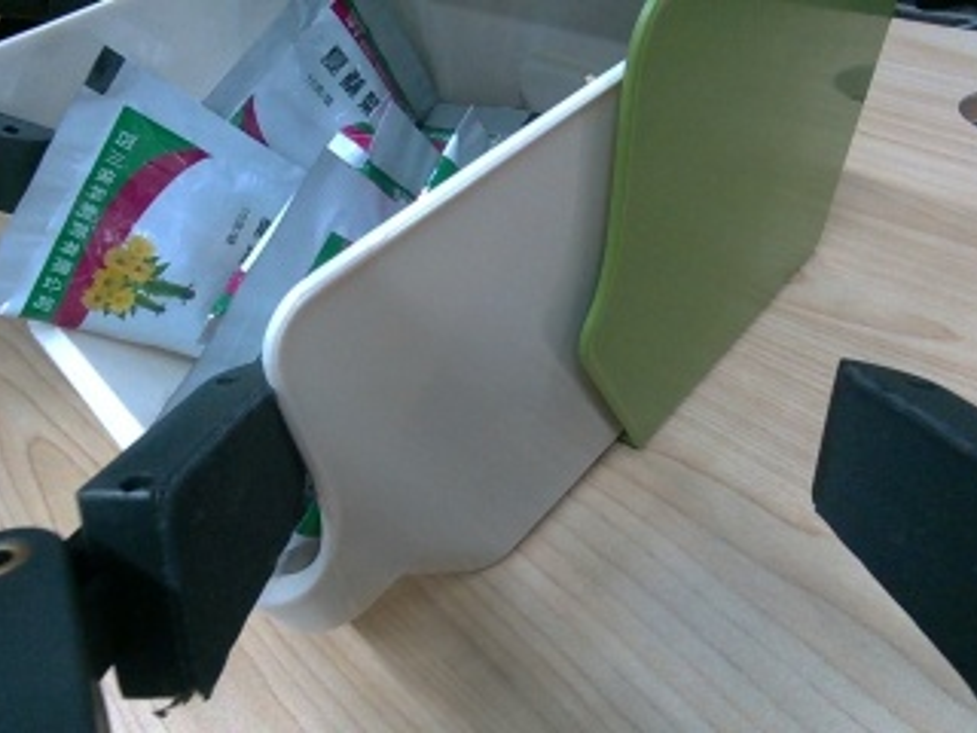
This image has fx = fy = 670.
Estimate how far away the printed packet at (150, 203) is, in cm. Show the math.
Real size ≈ 6.5 cm
Edges: (80, 327), (204, 110)
Size in pixels = √((204 − 80)² + (327 − 110)²) = 250 px
Distance from the camera = focal length × real size ÷ size in pixels = 670 × 6.5 ÷ 250 = 17.4 cm
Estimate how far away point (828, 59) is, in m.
0.165
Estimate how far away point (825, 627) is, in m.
0.156
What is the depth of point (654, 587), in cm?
16.7
